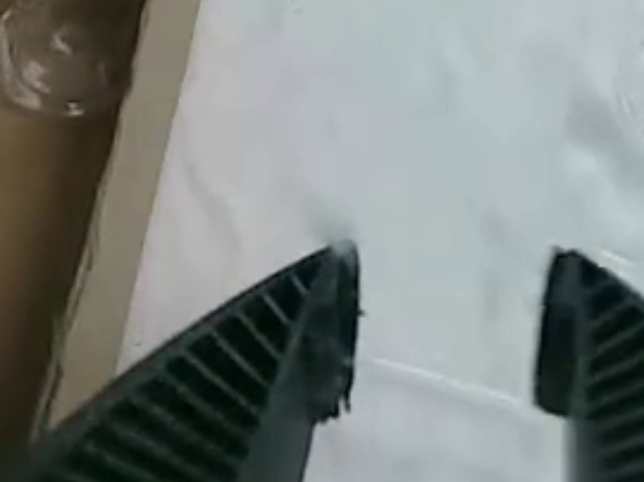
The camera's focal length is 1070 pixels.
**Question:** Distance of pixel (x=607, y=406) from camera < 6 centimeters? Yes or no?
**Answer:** No.

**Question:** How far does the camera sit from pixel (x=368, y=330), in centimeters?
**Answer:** 22.4 centimeters.

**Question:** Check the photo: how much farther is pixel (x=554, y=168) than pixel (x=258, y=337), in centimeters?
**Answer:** 11.7 centimeters.

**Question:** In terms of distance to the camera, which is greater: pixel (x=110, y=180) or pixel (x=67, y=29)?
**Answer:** Pixel (x=67, y=29).

